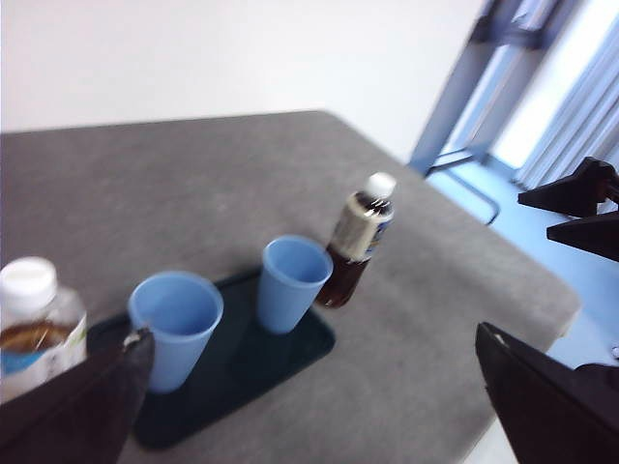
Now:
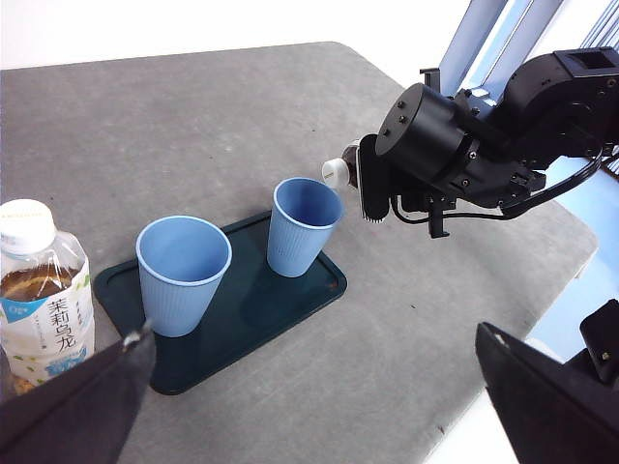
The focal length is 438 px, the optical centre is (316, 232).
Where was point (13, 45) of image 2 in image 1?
[19, 110]
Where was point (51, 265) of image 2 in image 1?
[51, 319]
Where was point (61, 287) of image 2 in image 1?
[59, 341]
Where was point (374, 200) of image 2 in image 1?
moved
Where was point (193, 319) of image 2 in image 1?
[182, 374]
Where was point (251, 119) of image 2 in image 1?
[244, 180]
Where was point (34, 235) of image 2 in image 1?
[36, 291]
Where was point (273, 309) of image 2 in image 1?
[261, 366]
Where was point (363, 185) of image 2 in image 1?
moved
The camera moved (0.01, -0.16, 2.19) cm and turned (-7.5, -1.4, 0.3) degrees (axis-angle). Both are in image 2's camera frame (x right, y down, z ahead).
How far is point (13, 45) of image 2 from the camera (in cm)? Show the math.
In image 1: (19, 110)
Lens distortion: small
With the camera's turn undone = (19, 110) rotated by (7.5, 1.4, -0.3) degrees = (20, 50)
Shift in x = 20 − 13 = 7 px, too small to triangulate
Depth by eye ≈ 64.9 cm
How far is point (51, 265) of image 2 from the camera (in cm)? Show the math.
In image 1: (51, 319)
Lens distortion: small
With the camera's turn undone = (51, 319) rotated by (7.5, 1.4, -0.3) degrees = (70, 261)
Shift in x = 70 − 51 = 19 px
Pixels from centre = 70 − 316 = -246 px
Depth = (focal length × move right − pixels from centre × move ahead) ÷ shift = (438 × 0.01 − (-246) × 2.19) ÷ 19 = (4.38 − (-538.74)) ÷ 19 = 543.12 ÷ 19 = 28.6 cm
